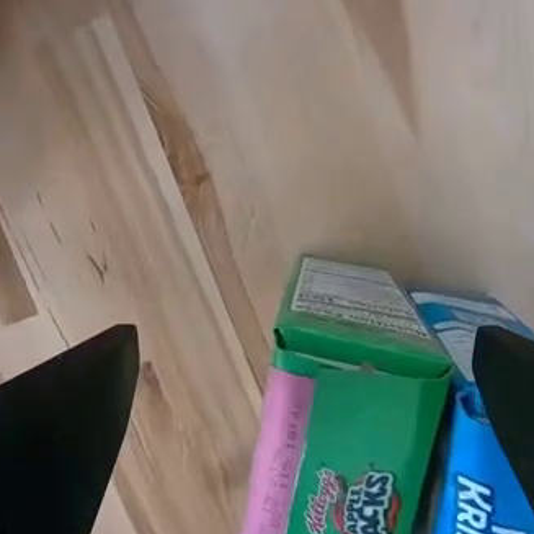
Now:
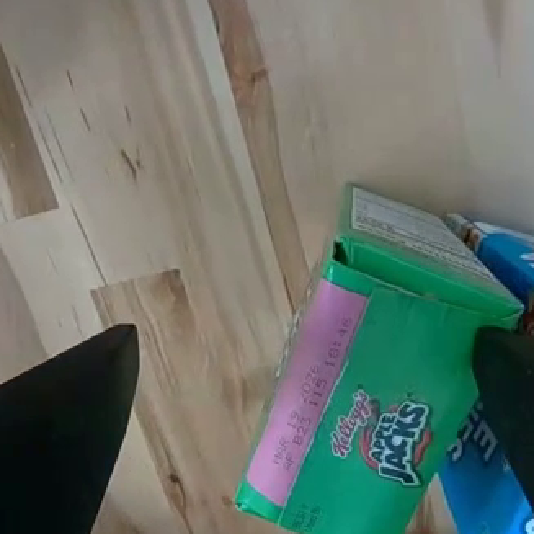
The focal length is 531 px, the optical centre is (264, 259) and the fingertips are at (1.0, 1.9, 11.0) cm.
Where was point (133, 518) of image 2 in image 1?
out of view
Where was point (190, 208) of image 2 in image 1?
[154, 302]
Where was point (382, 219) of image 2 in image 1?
[325, 291]
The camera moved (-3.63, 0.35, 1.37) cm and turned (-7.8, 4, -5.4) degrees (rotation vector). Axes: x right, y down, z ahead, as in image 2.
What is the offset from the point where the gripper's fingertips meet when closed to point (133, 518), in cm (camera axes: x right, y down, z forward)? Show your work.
In image 1: out of view, so can't triangulate
Depth ≈ 27.6 cm
Right of the camera ≈ -6.9 cm
Down from the camera ≈ 13.6 cm
Offset = (right, down, depth) - fingertips = (-6.9, 13.6, 27.6) - (1.0, 1.9, 11.0) = (-7.9, 11.7, 16.6) cm
Between the fingers? no
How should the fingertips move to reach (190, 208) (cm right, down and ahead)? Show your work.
In image 1: (154, 302)
Lens distortion: small
Without the rotation = (154, 302) rotated by (7.8, -4, 5.4) degrees = (115, 217)
Disparity in x = 115 - 190 = -75 px
Pixels from centre = 115 - 264 = -149 px
Depth = (focal length × move right - pixels from centre × move ahead) / disparity = (531 × (-3.63) - (-149) × 1.37) / (-75) = (-1927.53 - (-204.13)) / (-75) = -1723.4 / (-75) = 23.0 cm
Right of the camera = (x - centre x) × depth / focal length = (190 - 264) × 23.0 / 531 = -3.2 cm
Down from the camera = (y - centre y) × depth / focal length = (208 - 259) × 23.0 / 531 = -2.2 cm
Offset = (right, down, depth) - fingertips = (-3.2, -2.2, 23.0) - (1.0, 1.9, 11.0) = (-4.2, -4.1, 12.0) cm
Between the fingers? no
